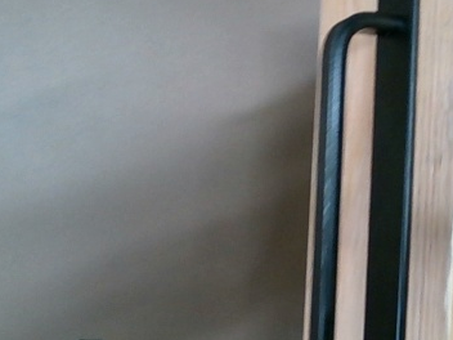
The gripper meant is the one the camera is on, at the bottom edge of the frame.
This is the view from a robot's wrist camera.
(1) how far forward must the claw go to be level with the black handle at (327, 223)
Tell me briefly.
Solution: I'd say 2.1 cm.
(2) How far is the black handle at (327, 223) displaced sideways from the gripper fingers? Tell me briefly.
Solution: About 2.8 cm to the right.
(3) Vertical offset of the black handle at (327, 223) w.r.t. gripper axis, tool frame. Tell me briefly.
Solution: Jog 2.8 cm up.
